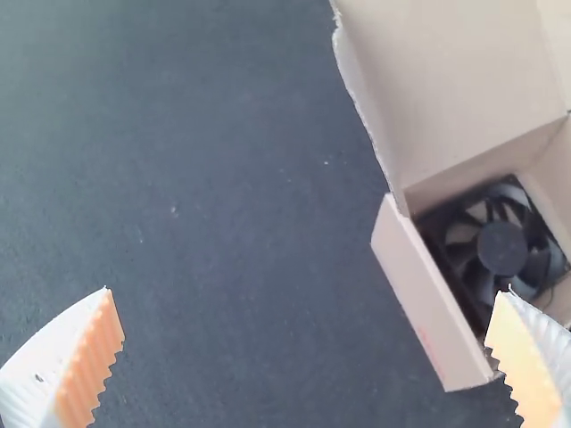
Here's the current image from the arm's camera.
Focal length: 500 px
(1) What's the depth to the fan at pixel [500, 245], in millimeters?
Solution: roughly 322 millimeters
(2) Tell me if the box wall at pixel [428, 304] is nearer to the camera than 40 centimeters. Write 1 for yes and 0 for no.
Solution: 1
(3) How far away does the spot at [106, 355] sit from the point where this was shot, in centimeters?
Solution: roughly 11.4 centimeters
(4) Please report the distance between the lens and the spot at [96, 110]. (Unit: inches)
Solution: roughly 16.5 inches
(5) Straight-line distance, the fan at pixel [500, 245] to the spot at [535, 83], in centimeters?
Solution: roughly 12.0 centimeters
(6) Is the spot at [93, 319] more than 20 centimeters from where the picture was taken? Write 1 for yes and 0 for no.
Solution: 0
